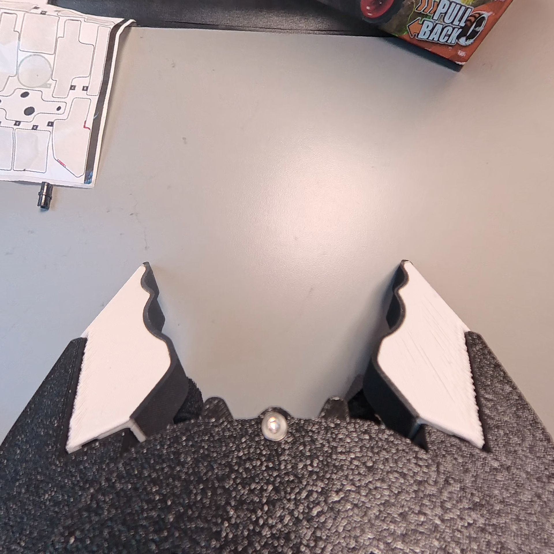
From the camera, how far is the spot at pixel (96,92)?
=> 153 millimeters
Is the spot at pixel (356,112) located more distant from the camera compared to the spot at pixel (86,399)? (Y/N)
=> Y
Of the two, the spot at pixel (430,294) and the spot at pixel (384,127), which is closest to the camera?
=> the spot at pixel (430,294)
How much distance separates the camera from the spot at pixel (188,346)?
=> 135 millimeters
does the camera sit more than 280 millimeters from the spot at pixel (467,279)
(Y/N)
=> N
